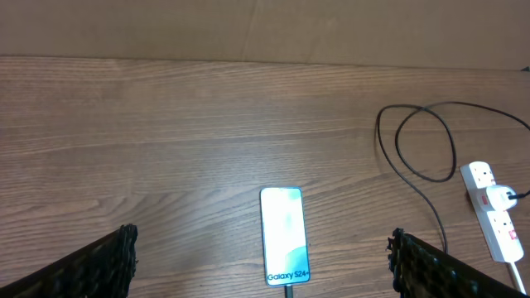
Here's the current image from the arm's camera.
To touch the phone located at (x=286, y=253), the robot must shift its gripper 1.3 inches to the right, 11.1 inches down and 10.1 inches forward.
